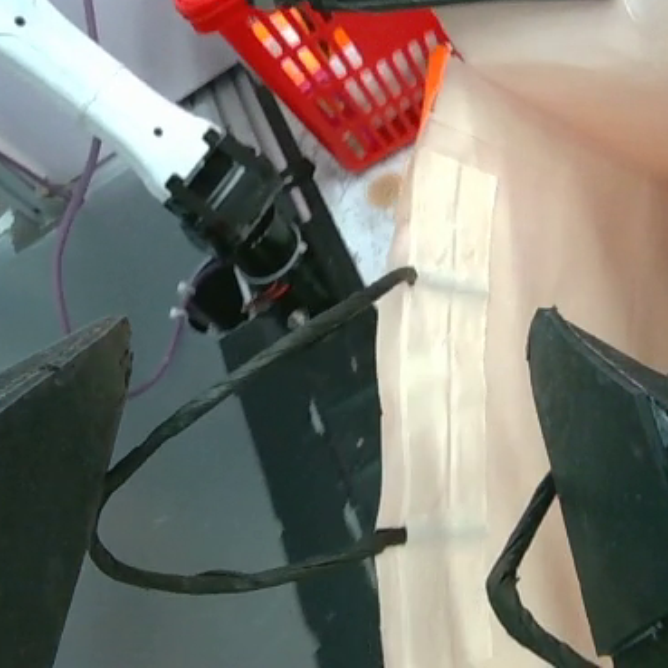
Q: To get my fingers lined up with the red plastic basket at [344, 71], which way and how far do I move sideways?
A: 0.007 m right
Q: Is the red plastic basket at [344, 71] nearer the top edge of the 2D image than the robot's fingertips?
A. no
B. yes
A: B. yes
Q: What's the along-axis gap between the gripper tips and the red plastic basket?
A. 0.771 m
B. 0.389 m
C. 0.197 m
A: B. 0.389 m
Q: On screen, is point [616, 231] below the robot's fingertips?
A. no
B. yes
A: A. no
